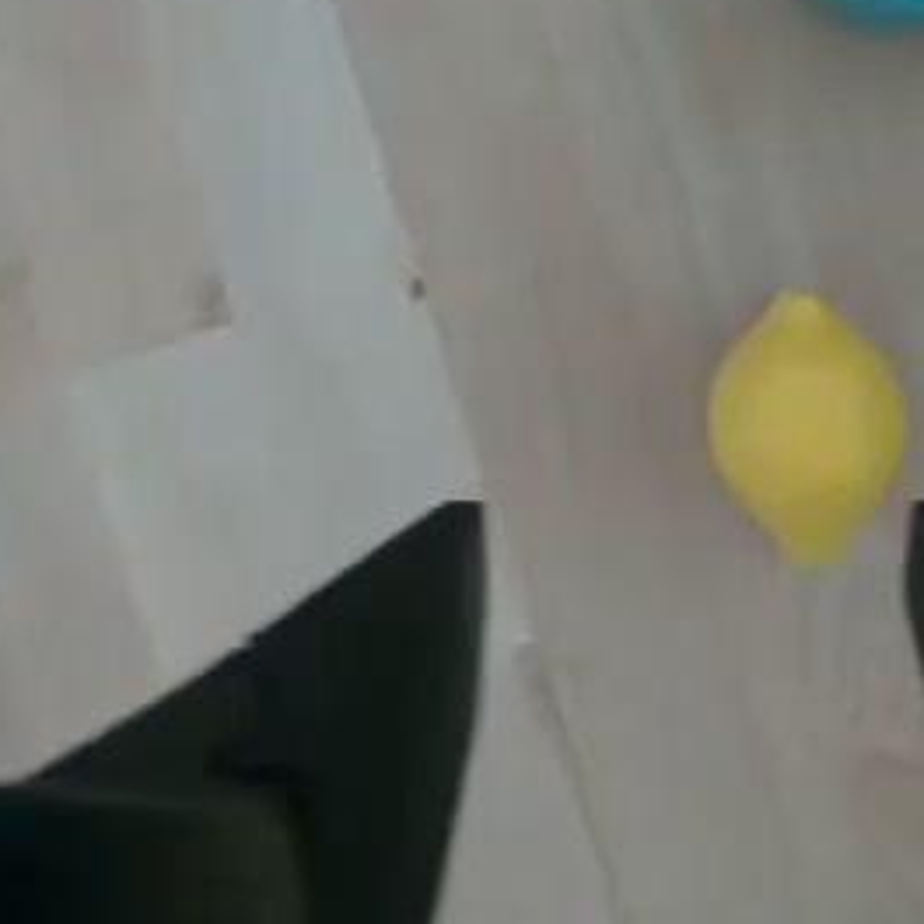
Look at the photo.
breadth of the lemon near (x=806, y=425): 1.8 inches
